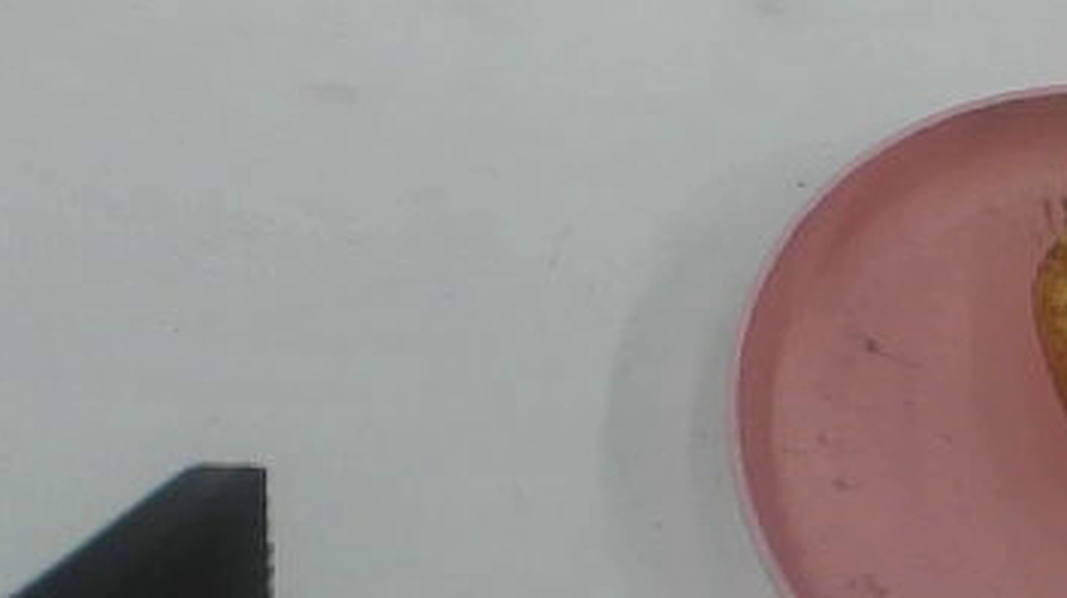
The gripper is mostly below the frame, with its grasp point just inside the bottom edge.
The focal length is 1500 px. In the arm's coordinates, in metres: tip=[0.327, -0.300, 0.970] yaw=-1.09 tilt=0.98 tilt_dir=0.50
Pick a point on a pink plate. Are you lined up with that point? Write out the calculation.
Pink plate: at (923, 451)
Going straight down, the gripper lands: below the image
Offset right in the image ≈ 0.053 m
Offset up in the image ≈ 0.121 m
Image right, in the arm's axes = (cos(yaw), sin(yaw)) = (cos(-1.09), sin(-1.09)) = (0.462, -0.887)
Image up, in the arm's axes = (-sin(yaw), cos(yaw)) = (0.887, 0.462)
Move = offset right × image right + offset up × image up = 0.053 × (0.462, -0.887) + 0.121 × (0.887, 0.462) = (0.132, 0.009) m
Target = tip + move = (0.327, -0.300) + (0.132, 0.009) = (0.459, -0.291) m
Distance to move = √(0.132² + 0.009²) = 0.132 m
Lined up (within 0.02 m)? 0.132 ≥ 0.02, so no
